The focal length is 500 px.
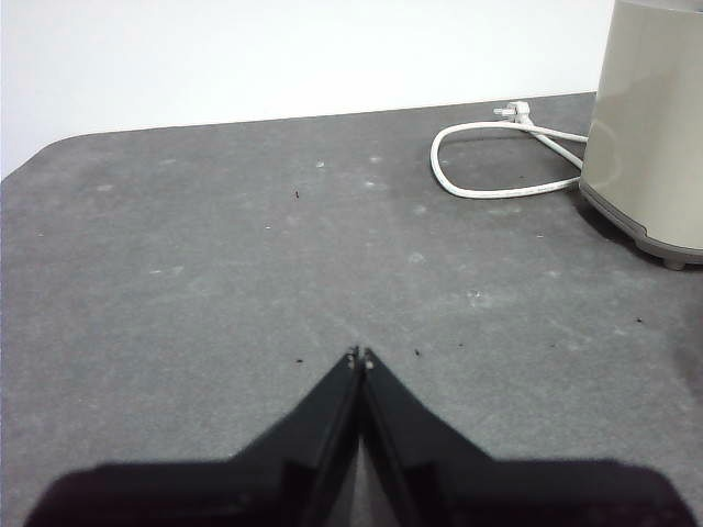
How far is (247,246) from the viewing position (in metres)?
0.425

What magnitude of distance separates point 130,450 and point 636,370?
280 mm

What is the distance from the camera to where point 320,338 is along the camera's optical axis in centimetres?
32.2

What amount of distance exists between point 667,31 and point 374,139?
373 mm

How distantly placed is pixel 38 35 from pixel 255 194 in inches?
15.89

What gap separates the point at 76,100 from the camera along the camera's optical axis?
2.277 ft

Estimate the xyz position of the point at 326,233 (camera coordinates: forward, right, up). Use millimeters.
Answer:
(440, -29, 27)

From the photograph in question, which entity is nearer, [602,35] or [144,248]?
[144,248]

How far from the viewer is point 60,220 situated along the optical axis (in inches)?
19.11

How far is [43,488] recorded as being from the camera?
0.241 m

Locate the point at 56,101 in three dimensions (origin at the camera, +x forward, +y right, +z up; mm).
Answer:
(691, -419, 225)

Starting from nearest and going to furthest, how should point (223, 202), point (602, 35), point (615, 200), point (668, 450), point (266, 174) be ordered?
1. point (668, 450)
2. point (615, 200)
3. point (223, 202)
4. point (266, 174)
5. point (602, 35)

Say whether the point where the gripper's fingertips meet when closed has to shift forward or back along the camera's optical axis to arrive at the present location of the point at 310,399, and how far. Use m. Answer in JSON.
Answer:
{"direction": "back", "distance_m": 0.032}

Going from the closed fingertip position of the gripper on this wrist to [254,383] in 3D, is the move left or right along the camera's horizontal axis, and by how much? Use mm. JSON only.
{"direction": "left", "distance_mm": 62}

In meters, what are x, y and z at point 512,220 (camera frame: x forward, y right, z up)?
(0.442, 0.135, 0.039)

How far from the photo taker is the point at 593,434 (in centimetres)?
25.3

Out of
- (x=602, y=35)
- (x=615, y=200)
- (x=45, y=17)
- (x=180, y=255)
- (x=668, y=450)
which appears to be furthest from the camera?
(x=602, y=35)

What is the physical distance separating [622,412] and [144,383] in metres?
0.267

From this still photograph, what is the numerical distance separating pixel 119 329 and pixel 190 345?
0.057 m

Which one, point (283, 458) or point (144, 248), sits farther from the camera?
point (144, 248)

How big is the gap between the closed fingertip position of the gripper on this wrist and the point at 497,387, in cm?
17.3

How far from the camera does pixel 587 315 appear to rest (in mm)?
328

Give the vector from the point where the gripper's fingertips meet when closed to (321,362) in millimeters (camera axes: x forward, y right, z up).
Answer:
(171, -23, -33)

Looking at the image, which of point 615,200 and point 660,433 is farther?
point 615,200

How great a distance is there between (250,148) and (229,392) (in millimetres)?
417

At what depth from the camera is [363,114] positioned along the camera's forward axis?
2.424 feet

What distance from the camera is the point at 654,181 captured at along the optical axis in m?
0.347
